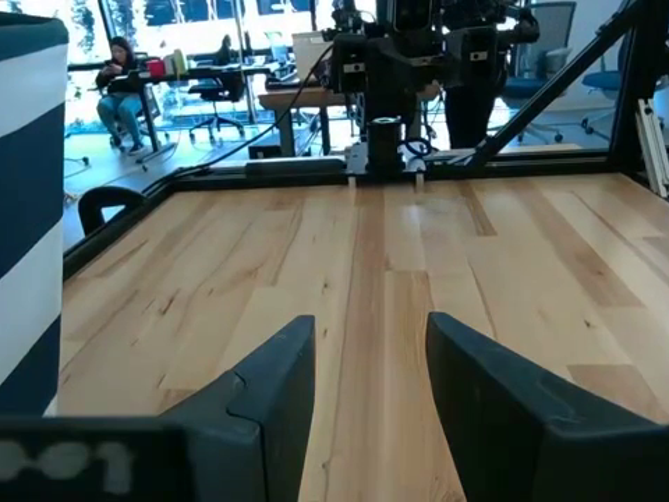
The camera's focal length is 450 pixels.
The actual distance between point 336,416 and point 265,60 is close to 446.7 cm.
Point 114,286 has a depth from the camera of 49.0 cm.
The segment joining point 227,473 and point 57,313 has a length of 28.6 cm.
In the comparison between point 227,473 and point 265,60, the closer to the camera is point 227,473.
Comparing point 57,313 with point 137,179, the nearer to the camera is point 57,313.
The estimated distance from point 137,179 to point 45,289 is 385.6 cm.
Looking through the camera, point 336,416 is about 30.2 cm away.
